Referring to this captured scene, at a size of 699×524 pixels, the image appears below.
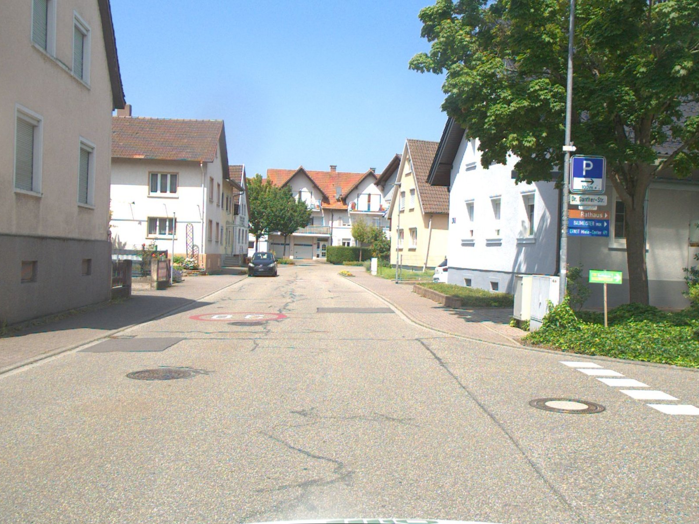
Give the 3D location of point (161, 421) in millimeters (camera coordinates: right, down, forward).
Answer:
(-1724, 1395, 6462)

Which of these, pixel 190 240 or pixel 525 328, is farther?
pixel 190 240

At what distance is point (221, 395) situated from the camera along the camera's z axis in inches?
304

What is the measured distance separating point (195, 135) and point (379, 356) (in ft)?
114

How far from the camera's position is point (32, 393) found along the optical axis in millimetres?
7729

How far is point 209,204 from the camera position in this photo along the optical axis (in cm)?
4164

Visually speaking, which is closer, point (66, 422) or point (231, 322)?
point (66, 422)

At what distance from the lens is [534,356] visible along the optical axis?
11.0 m

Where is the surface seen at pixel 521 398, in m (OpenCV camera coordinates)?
(1.87, 1.42, 7.72)

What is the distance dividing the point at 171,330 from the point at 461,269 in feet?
50.0

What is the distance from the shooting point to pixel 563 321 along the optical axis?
1281 centimetres

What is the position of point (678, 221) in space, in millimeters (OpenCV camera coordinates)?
(9771, -1153, 21006)

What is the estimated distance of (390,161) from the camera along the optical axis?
63.7 meters

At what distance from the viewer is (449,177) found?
28.7 metres

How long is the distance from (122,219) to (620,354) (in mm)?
34409

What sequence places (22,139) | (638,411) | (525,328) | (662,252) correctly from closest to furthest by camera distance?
(638,411) → (22,139) → (525,328) → (662,252)

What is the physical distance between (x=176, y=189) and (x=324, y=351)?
31.9 metres

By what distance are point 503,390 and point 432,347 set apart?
3720 mm

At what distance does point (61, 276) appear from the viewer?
15230mm

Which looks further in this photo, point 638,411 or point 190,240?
point 190,240

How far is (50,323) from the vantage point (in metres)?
14.0

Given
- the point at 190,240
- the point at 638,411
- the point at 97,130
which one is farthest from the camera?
the point at 190,240

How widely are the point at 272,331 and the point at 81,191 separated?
21.2ft
